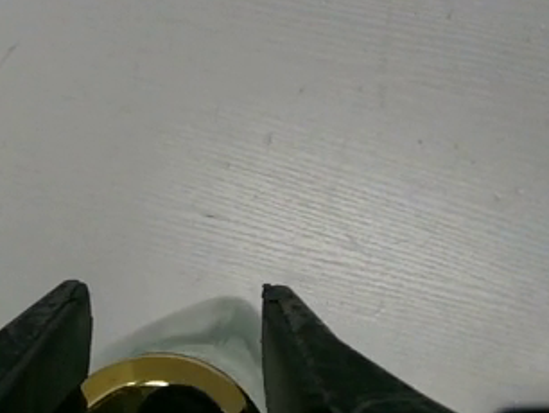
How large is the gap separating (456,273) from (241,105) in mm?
142

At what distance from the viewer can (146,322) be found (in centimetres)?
35.9

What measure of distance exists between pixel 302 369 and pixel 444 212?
0.287 m

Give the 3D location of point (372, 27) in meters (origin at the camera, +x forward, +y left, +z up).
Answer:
(0.394, -0.052, 0.097)

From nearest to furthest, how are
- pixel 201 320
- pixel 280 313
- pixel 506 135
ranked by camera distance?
pixel 280 313 < pixel 201 320 < pixel 506 135

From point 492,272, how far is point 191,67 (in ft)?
0.628

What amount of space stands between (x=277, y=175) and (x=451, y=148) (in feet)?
0.302

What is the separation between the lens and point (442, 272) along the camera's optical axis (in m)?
0.368

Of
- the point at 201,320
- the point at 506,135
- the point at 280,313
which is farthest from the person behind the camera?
the point at 506,135

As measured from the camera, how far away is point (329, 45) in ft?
1.285

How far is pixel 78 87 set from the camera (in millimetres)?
384

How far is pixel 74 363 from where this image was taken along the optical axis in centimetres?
13.5

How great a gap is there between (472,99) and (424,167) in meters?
0.046

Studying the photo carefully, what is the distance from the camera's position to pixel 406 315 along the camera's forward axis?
36.3cm

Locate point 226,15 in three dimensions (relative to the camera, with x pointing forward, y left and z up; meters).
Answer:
(0.394, 0.027, 0.106)

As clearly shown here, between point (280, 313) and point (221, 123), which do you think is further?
point (221, 123)

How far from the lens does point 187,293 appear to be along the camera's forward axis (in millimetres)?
362

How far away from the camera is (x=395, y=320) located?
36.2 centimetres

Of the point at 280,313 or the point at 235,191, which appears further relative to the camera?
the point at 235,191

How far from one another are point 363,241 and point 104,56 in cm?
17.4

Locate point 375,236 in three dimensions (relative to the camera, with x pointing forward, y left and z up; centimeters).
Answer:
(37.1, -5.1, -1.5)

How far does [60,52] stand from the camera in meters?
0.387
